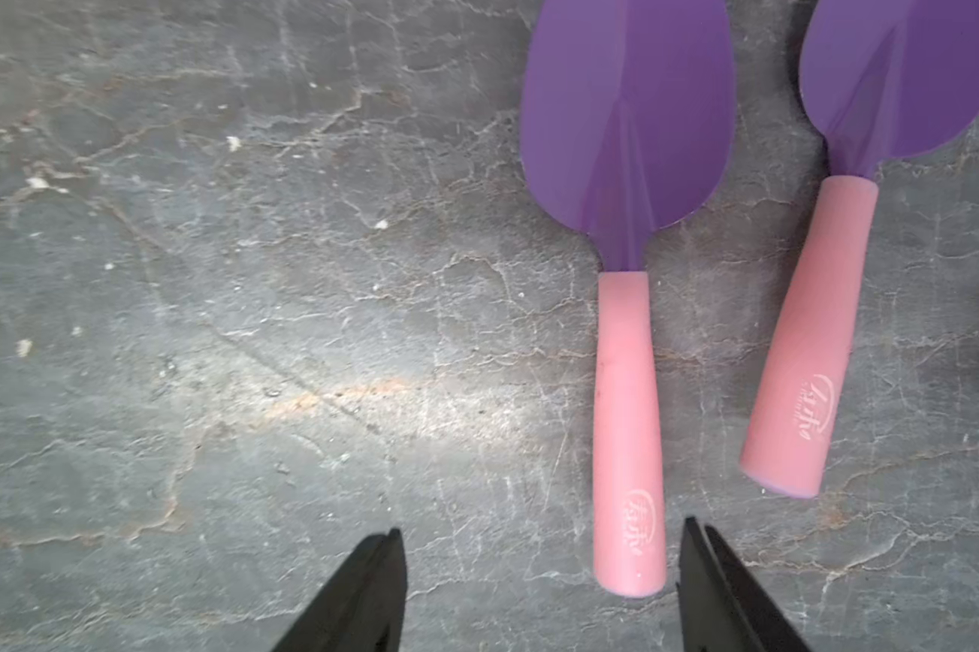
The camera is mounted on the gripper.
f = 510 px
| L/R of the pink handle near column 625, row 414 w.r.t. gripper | Right |
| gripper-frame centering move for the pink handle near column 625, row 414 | Right by 3.0 cm, down by 2.3 cm |
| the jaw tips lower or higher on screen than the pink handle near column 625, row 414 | Lower |
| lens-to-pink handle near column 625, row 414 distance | 17.0 cm |
